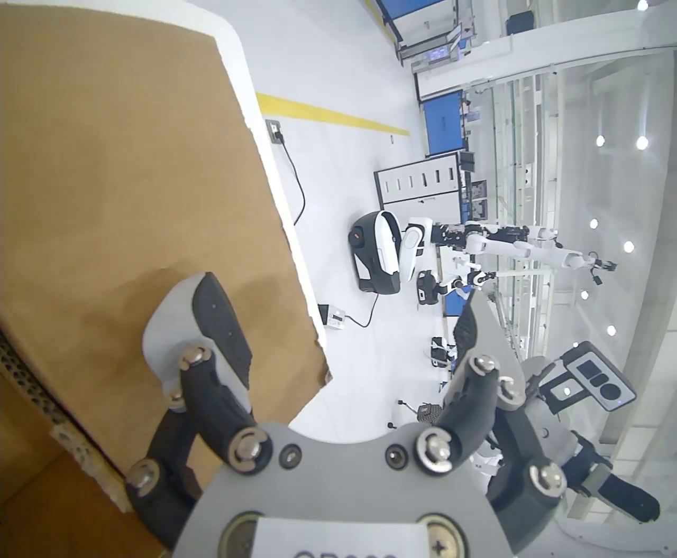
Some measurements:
The depth of point x=375, y=26 is 2.86 m.
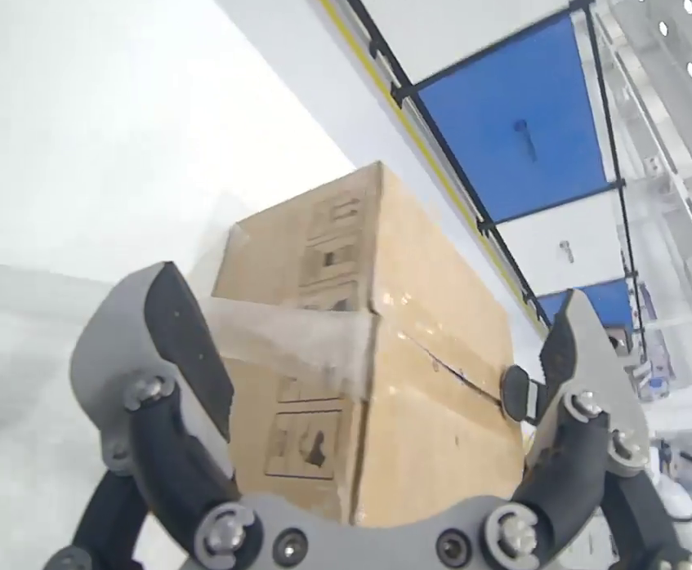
The depth of point x=333, y=85 is 1.83 m.
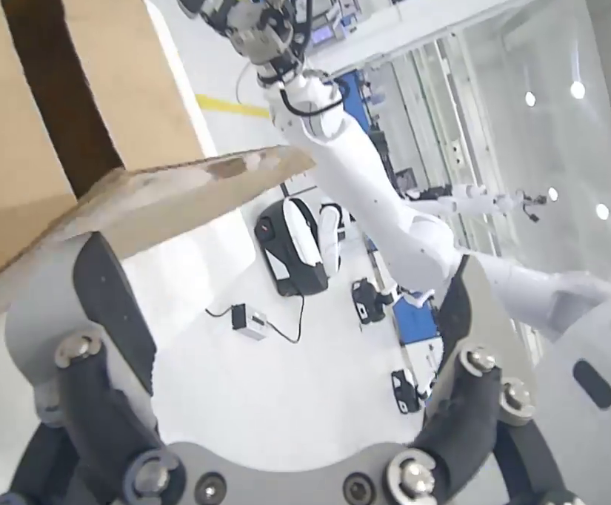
The depth of point x=283, y=205 is 2.36 m.
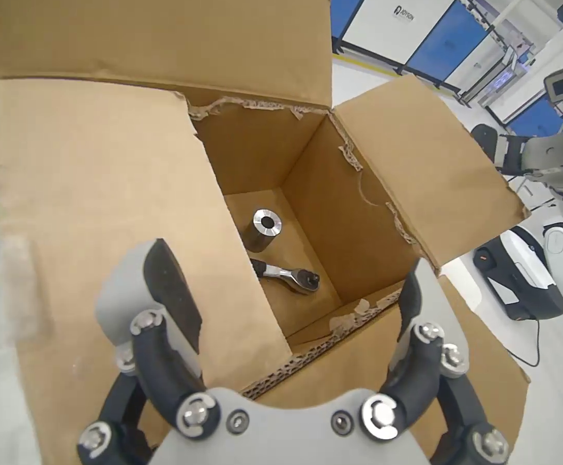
The depth of point x=49, y=331 is 0.10 m.
